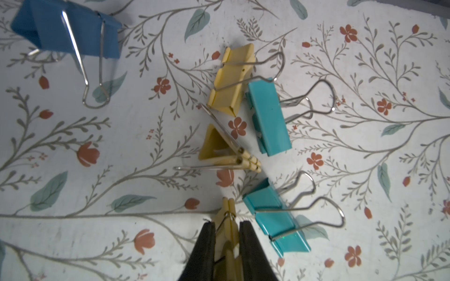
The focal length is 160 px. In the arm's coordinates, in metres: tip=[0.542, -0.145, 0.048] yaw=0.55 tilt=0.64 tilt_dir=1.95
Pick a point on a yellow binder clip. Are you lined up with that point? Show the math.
Yellow binder clip: pixel (232, 79)
Where the gripper would land, going straight down: (220, 215)
Offset right in the picture ≈ 0.007 m
Offset up in the picture ≈ 0.096 m
Picture right, in the arm's axes = (cos(yaw), sin(yaw)) = (cos(0.55), sin(0.55)) = (0.853, 0.523)
Picture up, in the arm's axes = (-sin(yaw), cos(yaw)) = (-0.523, 0.853)
Move = offset right · picture right + offset up · picture up = 0.007 · (0.853, 0.523) + 0.096 · (-0.523, 0.853) = (-0.044, 0.086) m
New position = tip + move = (0.542, -0.145) + (-0.044, 0.086) = (0.498, -0.059) m
Distance to move = √((-0.044)² + 0.086²) = 0.097 m
Lined up (within 0.02 m)? 0.097 ≥ 0.02, so no
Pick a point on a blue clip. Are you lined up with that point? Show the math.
Blue clip: pixel (269, 121)
Where the gripper would land, going straight down: (220, 215)
Offset right in the picture ≈ 0.033 m
Offset up in the picture ≈ 0.065 m
Picture right, in the arm's axes = (cos(yaw), sin(yaw)) = (cos(0.55), sin(0.55)) = (0.853, 0.523)
Picture up, in the arm's axes = (-sin(yaw), cos(yaw)) = (-0.523, 0.853)
Move = offset right · picture right + offset up · picture up = 0.033 · (0.853, 0.523) + 0.065 · (-0.523, 0.853) = (-0.006, 0.073) m
New position = tip + move = (0.542, -0.145) + (-0.006, 0.073) = (0.536, -0.072) m
Distance to move = √((-0.006)² + 0.073²) = 0.073 m
Lined up (within 0.02 m)? 0.073 ≥ 0.02, so no
